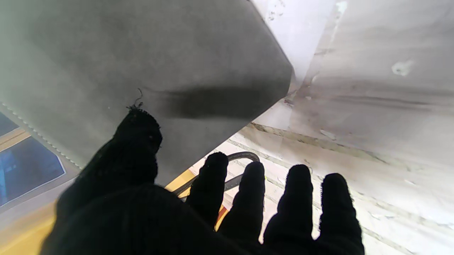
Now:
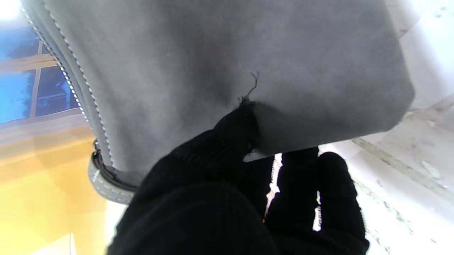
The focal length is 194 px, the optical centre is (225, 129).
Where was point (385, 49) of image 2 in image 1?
[246, 54]
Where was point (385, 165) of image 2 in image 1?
[301, 144]
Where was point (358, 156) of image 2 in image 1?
[283, 144]
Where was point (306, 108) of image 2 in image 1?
[207, 118]
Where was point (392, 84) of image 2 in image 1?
[264, 78]
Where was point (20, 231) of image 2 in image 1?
out of view
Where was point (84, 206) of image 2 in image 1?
out of view
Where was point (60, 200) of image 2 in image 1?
out of view
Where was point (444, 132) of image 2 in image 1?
[319, 101]
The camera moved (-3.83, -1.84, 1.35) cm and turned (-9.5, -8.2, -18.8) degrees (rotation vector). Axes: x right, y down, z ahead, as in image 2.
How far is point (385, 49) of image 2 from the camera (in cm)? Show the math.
In image 1: (246, 54)
Lens distortion: small
Without the rotation = (246, 54) rotated by (9.5, 8.2, 18.8) degrees = (309, 28)
Disparity in x = 309 - 385 = -76 px
Pixels from centre = 309 - 225 = 84 px
Depth = (focal length * move right - pixels from centre * move ahead) / disparity = (194 * (-3.83) - 84 * 1.35) / (-76) = (-743.02 - 113.4) / (-76) = -856.42 / (-76) = 11.3 cm
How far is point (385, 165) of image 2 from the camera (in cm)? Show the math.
In image 1: (301, 144)
Lens distortion: small
Without the rotation = (301, 144) rotated by (9.5, 8.2, 18.8) degrees = (329, 142)
Disparity in x = 329 - 385 = -56 px
Pixels from centre = 329 - 225 = 104 px
Depth = (focal length * move right - pixels from centre * move ahead) / disparity = (194 * (-3.83) - 104 * 1.35) / (-56) = (-743.02 - 140.4) / (-56) = -883.42 / (-56) = 15.8 cm
